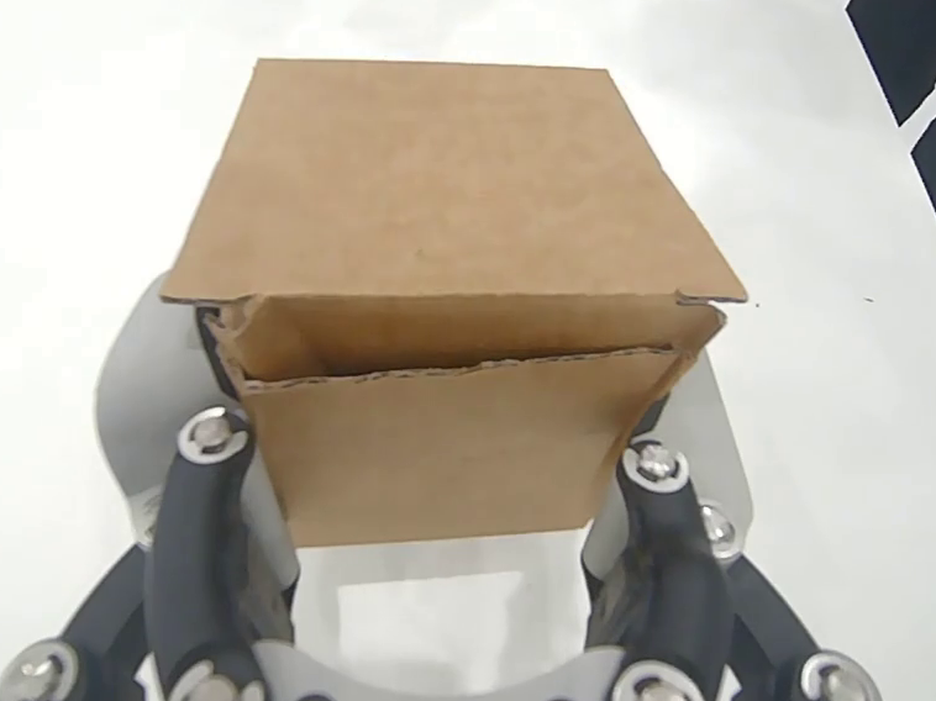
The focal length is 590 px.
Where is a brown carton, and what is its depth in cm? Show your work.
Position in the image: (459, 273)
Endpoints: (168, 299), (718, 312)
Size in pixels = √((718 − 168)² + (312 − 299)²) = 550 px
Actual size ≈ 8.0 cm
Depth = focal length × actual size / size in pixels = 590 × 8.0 / 550 = 8.6 cm
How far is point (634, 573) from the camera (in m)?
0.080
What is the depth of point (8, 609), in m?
0.178
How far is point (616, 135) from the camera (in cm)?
11.6
